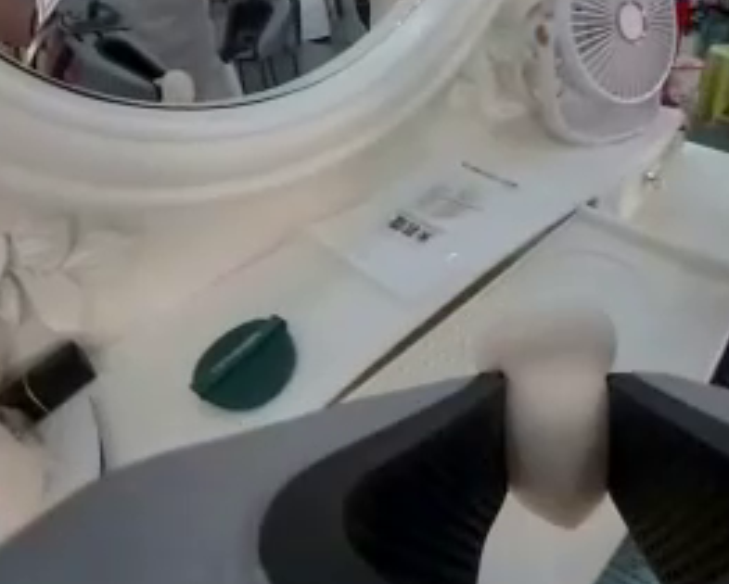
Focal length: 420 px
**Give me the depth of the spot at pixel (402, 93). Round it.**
Roughly 11 in.

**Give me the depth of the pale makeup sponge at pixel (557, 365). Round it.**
Roughly 4 in.

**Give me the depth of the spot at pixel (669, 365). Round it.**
Roughly 7 in.

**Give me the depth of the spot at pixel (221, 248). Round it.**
Roughly 12 in.

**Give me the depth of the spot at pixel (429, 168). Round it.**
Roughly 13 in.

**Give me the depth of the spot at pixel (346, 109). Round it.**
Roughly 11 in.

